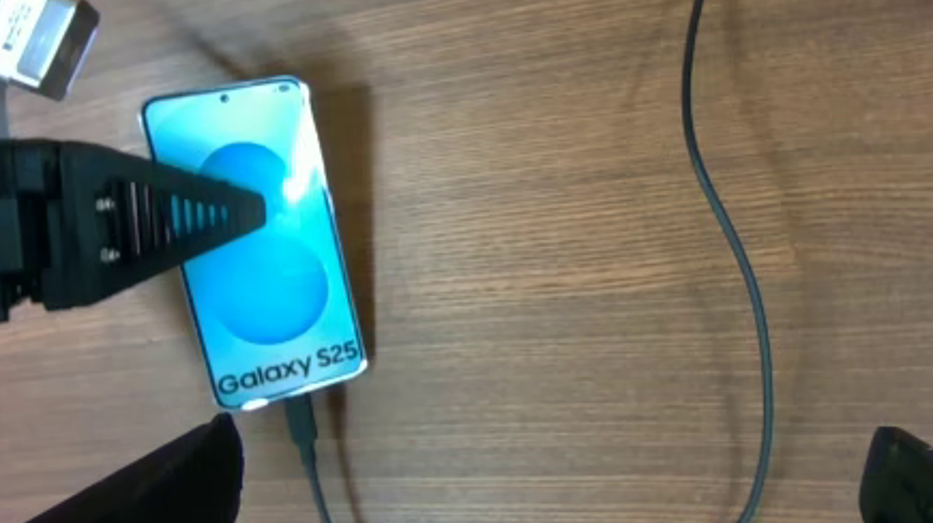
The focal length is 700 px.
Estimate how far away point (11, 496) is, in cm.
39.2
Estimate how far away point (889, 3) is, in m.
0.298
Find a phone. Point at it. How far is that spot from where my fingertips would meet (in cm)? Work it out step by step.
Where the fingertips would meet: at (549, 460), depth ≈ 9.5 cm
Phone: at (269, 294), depth ≈ 31.3 cm
Forward = object depth - fingertip depth = 31.3 - 9.5 = 21.8 cm
Right of the fingertips ≈ -12.7 cm
Down from the fingertips ≈ 0.5 cm
Straight-line distance = sqrt(forward^2 + right^2 + down^2) = sqrt(21.8^2 + (-12.7)^2 + 0.5^2) = 25.2 cm
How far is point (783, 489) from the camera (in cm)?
30.1
